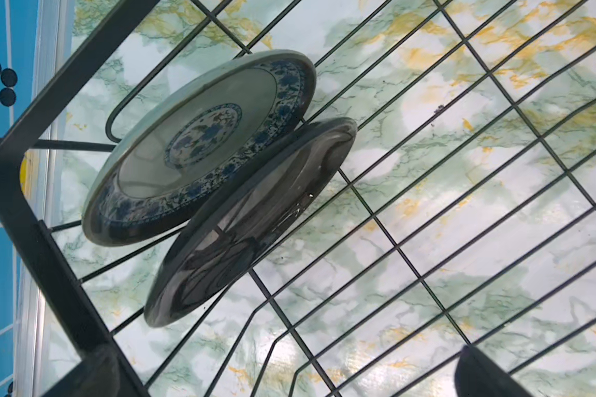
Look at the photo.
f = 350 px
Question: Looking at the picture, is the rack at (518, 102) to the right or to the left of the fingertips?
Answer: Right

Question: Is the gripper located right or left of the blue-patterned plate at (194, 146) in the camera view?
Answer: Right

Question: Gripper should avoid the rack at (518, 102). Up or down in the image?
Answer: Down

